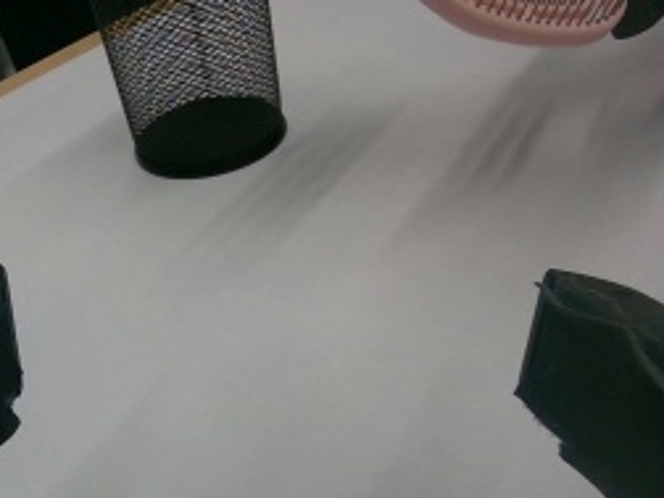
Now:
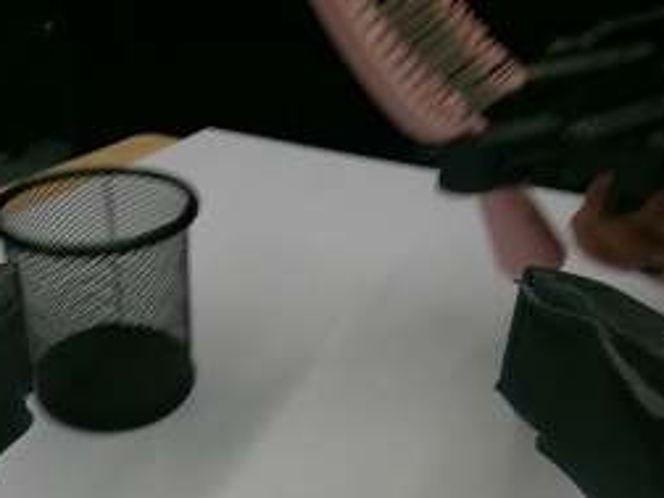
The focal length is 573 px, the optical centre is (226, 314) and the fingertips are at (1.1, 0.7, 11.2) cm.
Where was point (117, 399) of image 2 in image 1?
[209, 145]
